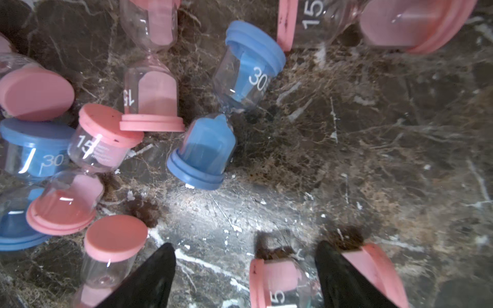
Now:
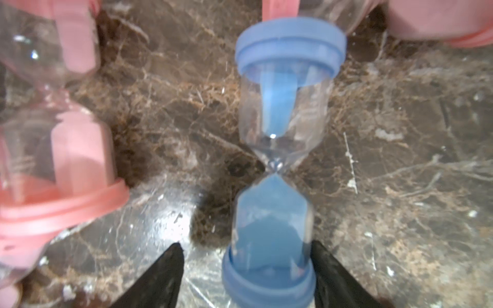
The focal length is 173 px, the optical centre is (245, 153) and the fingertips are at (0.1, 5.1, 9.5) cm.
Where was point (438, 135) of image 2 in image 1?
[402, 103]
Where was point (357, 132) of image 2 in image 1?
[340, 97]
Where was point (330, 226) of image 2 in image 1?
[315, 166]
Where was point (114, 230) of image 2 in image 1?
[165, 154]
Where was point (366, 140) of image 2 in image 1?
[347, 103]
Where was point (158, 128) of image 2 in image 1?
[201, 85]
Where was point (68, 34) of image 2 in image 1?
[160, 21]
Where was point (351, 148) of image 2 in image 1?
[335, 108]
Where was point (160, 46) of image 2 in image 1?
[208, 29]
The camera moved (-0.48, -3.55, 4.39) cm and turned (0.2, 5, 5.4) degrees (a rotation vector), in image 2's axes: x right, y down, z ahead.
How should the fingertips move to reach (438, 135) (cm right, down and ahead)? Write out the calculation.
Same point in image 1: (402, 103)
Lens distortion: small
With the camera's turn undone = (402, 103) rotated by (-0.2, -5, -5.4) degrees = (371, 94)
Disparity in x = 371 − 438 = -67 px
Pixels from centre = 371 − 245 = 126 px
Depth = (focal length × move right − pixels from centre × move ahead) / disparity = (173 × (-0.48) − 126 × 4.39) / (-67) = (-83.04 − 553.14) / (-67) = -636.18 / (-67) = 9.5 cm
Right of the camera = (x − centre x) × depth / focal length = (438 − 245) × 9.5 / 173 = 10.6 cm
Down from the camera = (y − centre y) × depth / focal length = (135 − 153) × 9.5 / 173 = -1.0 cm
From the fingertips = (right, down, depth) − fingertips = (10.6, -1.0, 9.5) − (0.1, 5.1, 9.5) = (10.5, -6.1, 0.0) cm
Between the fingers? no
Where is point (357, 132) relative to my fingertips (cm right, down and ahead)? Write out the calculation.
Same point in image 1: (340, 97)
Lens distortion: small
With the camera's turn undone = (340, 97) rotated by (-0.2, -5, -5.4) degrees = (316, 92)
Disparity in x = 316 − 357 = -41 px
Pixels from centre = 316 − 245 = 71 px
Depth = (focal length × move right − pixels from centre × move ahead) / disparity = (173 × (-0.48) − 71 × 4.39) / (-41) = (-83.04 − 311.69) / (-41) = -394.73 / (-41) = 9.6 cm
Right of the camera = (x − centre x) × depth / focal length = (357 − 245) × 9.6 / 173 = 6.2 cm
Down from the camera = (y − centre y) × depth / focal length = (132 − 153) × 9.6 / 173 = -1.2 cm
From the fingertips = (right, down, depth) − fingertips = (6.2, -1.2, 9.6) − (0.1, 5.1, 9.5) = (6.1, -6.3, 0.1) cm
Between the fingers? no
